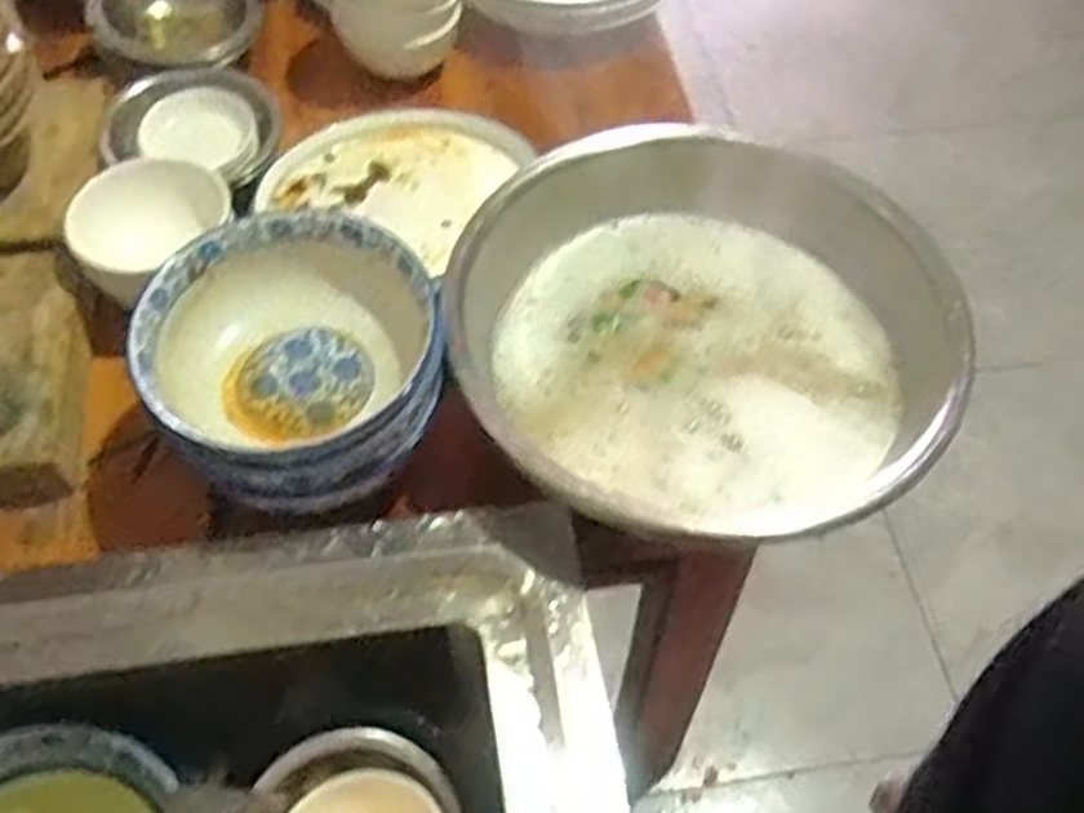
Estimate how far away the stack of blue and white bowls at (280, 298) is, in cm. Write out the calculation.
Edges: (125, 361), (444, 361)
Physical span ≈ 21.7 cm
Span in pixels = 444 - 125 = 319 px
Focal length ≈ 1030 px
Distance = focal length · physical span / span in pixels = 1030 · 21.7 / 319 = 70.1 cm
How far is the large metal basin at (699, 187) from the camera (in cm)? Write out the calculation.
Edges: (446, 333), (974, 333)
Physical span ≈ 37.9 cm
Span in pixels = 974 - 446 = 528 px
Distance = focal length · physical span / span in pixels = 1030 · 37.9 / 528 = 73.9 cm
